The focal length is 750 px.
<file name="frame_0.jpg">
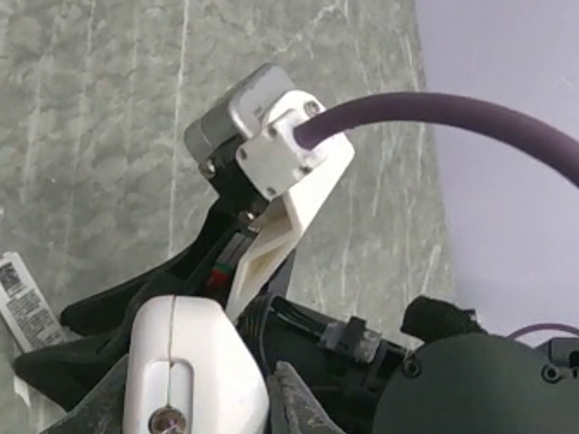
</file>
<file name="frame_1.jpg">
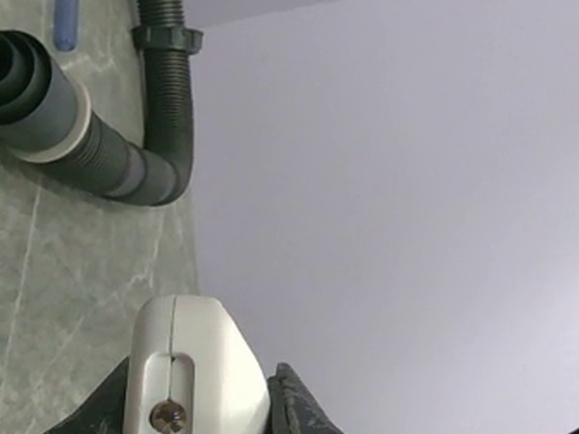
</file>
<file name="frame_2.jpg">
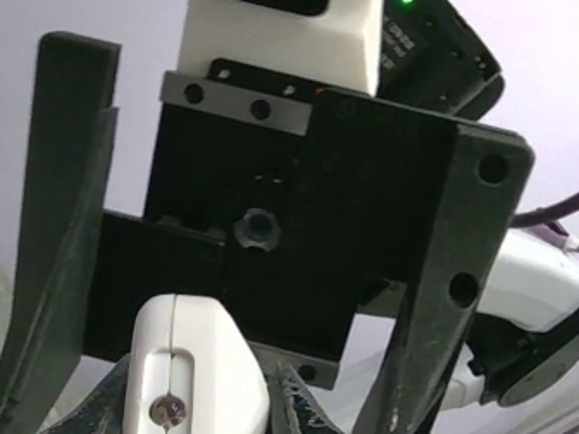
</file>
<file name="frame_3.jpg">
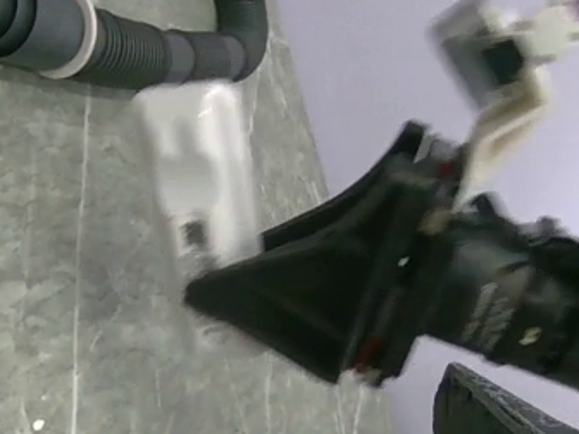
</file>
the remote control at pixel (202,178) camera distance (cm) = 32.4
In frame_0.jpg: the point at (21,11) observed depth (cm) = 36.3
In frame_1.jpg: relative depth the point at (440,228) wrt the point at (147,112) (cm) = 14.0
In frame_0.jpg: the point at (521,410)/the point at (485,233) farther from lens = point at (485,233)
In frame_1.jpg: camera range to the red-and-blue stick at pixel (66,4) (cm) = 55.3
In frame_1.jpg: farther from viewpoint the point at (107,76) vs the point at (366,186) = point at (366,186)
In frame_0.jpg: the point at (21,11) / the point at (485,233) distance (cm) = 62.3
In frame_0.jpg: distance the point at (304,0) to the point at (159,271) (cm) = 36.8
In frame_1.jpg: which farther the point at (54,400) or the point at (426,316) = point at (426,316)
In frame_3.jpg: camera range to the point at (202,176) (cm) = 32.4
